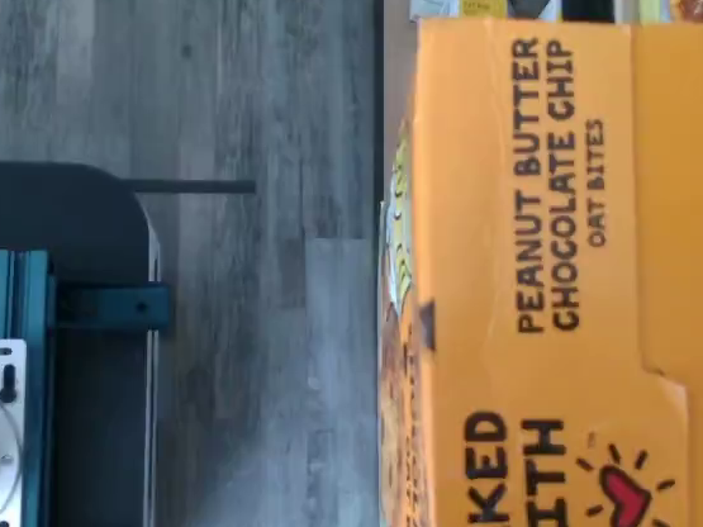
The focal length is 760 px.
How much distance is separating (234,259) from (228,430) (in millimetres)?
231

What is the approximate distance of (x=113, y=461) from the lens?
67.6 cm

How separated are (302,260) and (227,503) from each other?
0.339m

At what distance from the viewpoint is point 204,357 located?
1.026 meters

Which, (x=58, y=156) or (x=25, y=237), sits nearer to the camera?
(x=25, y=237)

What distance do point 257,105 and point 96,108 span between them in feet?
0.714

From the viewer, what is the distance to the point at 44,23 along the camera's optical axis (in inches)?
42.76

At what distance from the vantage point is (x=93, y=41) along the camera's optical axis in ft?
3.577

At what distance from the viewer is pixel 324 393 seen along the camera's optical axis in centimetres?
103.8

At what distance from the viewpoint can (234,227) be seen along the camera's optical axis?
1.065 metres

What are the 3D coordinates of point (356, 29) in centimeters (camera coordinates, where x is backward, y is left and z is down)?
(-115.1, -0.8, -34.6)

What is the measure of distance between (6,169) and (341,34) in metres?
0.582

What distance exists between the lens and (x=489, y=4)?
0.877 meters

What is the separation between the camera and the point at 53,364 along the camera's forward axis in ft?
2.155

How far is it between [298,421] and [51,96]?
553 mm

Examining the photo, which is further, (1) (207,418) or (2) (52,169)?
(1) (207,418)

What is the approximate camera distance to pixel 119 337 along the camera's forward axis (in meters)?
0.696

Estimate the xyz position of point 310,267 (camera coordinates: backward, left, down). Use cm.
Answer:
(-107.0, 5.7, 0.6)

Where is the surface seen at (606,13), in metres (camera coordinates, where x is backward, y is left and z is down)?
(-0.395, -0.131, -0.128)

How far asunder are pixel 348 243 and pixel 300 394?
222mm

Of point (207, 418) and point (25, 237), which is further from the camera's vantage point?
point (207, 418)
